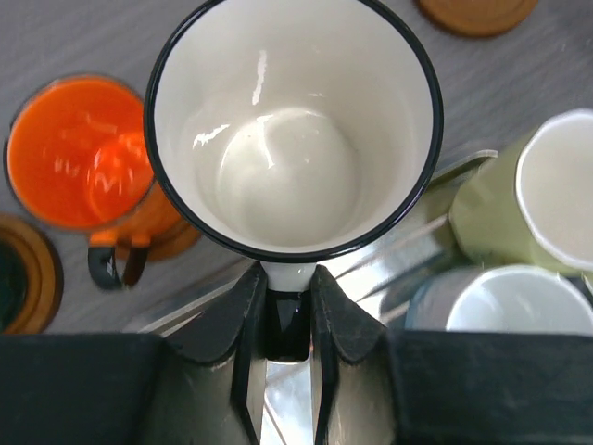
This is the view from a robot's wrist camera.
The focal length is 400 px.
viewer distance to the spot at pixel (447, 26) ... 13 in
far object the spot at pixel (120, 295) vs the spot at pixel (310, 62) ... the spot at pixel (120, 295)
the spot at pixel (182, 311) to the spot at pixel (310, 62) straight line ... 9 in
